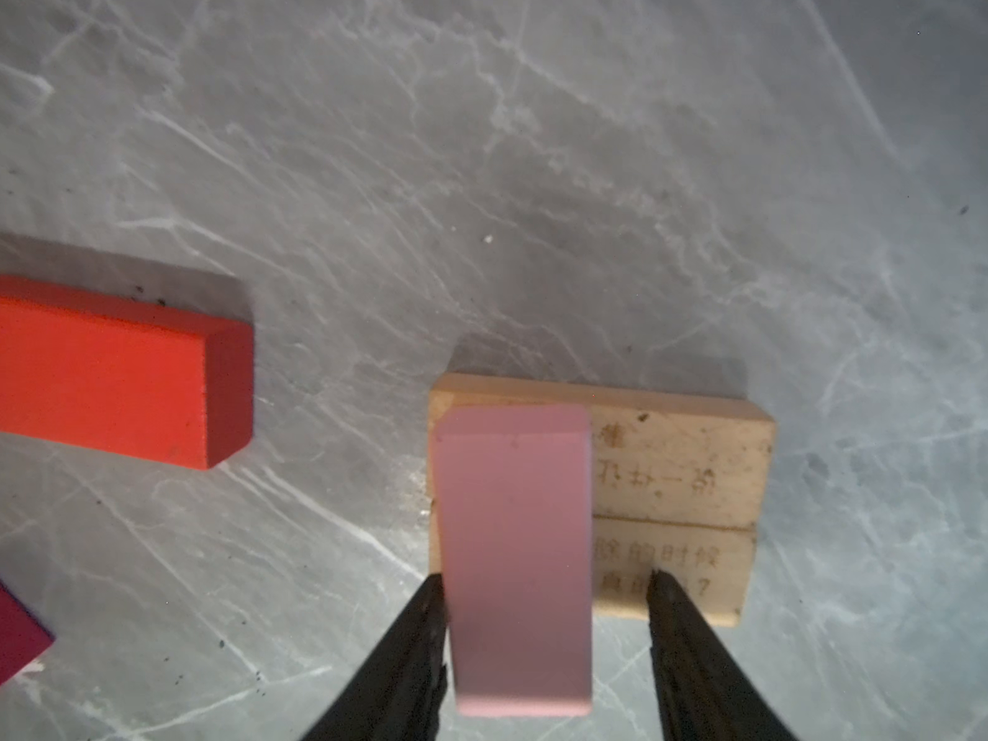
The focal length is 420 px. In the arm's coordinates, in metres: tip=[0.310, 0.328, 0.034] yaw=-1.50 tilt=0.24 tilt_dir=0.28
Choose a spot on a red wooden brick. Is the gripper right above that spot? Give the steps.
Red wooden brick: pixel (95, 376)
Where the gripper would land: (545, 595)
Error right in the image ≈ -0.095 m
Error up in the image ≈ 0.047 m
Image right, in the arm's axes = (cos(yaw), sin(yaw)) = (cos(-1.50), sin(-1.50)) = (0.071, -0.997)
Image up, in the arm's axes = (-sin(yaw), cos(yaw)) = (0.997, 0.071)
Move = error right × image right + error up × image up = -0.095 × (0.071, -0.997) + 0.047 × (0.997, 0.071) = (0.040, 0.098) m
New position = tip + move = (0.310, 0.328) + (0.040, 0.098) = (0.350, 0.426) m
Length of the move = √(0.040² + 0.098²) = 0.106 m
Lined up (within 0.02 m)? 0.106 ≥ 0.02, so no
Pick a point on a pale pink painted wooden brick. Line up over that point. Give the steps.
Pale pink painted wooden brick: pixel (515, 556)
Where the gripper would land: (545, 595)
Error right in the image ≈ -0.005 m
Error up in the image ≈ 0.017 m
Image right, in the arm's axes = (cos(yaw), sin(yaw)) = (cos(-1.50), sin(-1.50)) = (0.071, -0.997)
Image up, in the arm's axes = (-sin(yaw), cos(yaw)) = (0.997, 0.071)
Move = error right × image right + error up × image up = -0.005 × (0.071, -0.997) + 0.017 × (0.997, 0.071) = (0.017, 0.006) m
New position = tip + move = (0.310, 0.328) + (0.017, 0.006) = (0.327, 0.334) m
Length of the move = √(0.017² + 0.006²) = 0.018 m
Lined up to begin with (within 0.02 m)? 0.018 < 0.02, so yes
